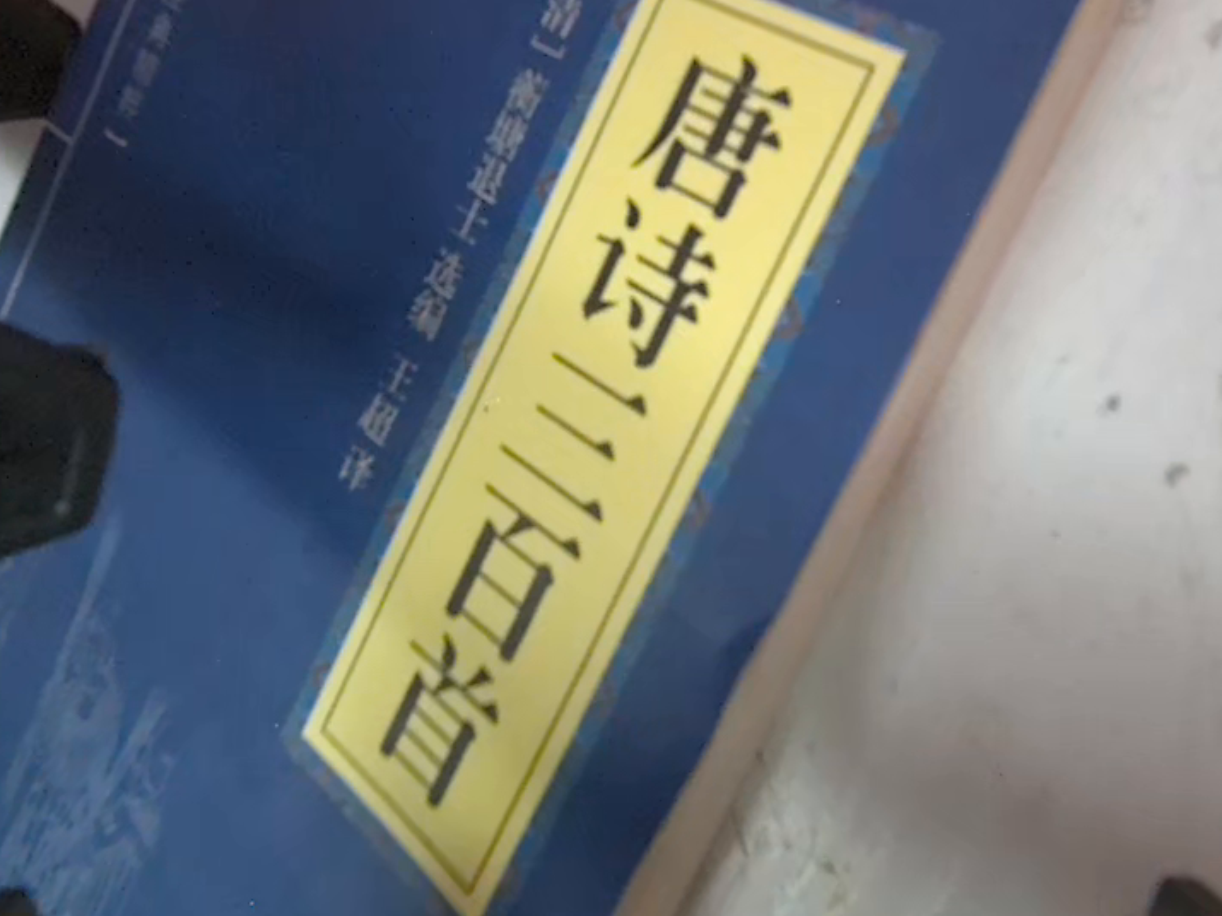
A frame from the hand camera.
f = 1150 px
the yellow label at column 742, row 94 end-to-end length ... 10.1 cm
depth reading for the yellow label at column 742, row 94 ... 12.8 cm
